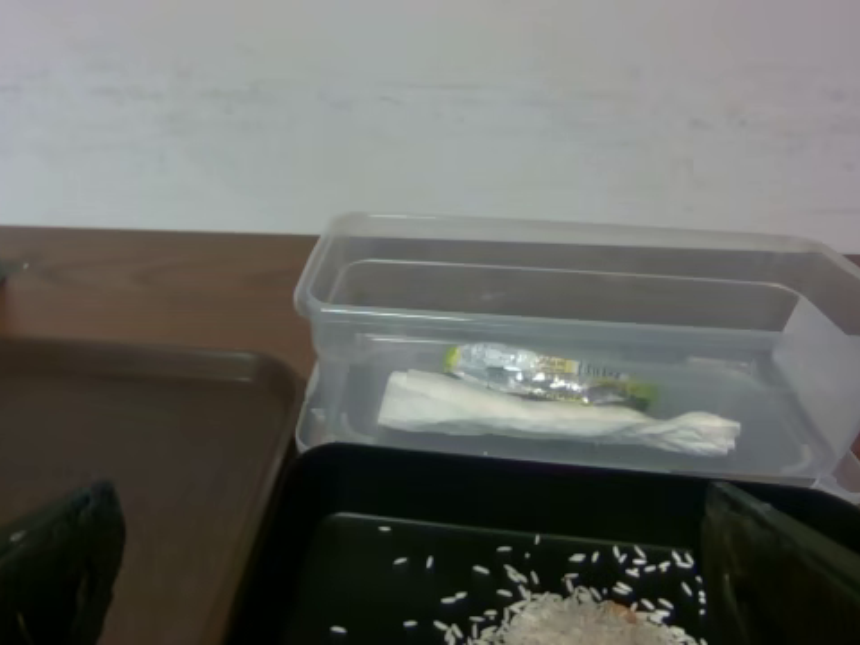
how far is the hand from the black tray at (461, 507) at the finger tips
Approximately 21.1 cm.
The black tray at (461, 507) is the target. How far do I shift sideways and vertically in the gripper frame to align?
2.9 cm to the right, 13.8 cm down.
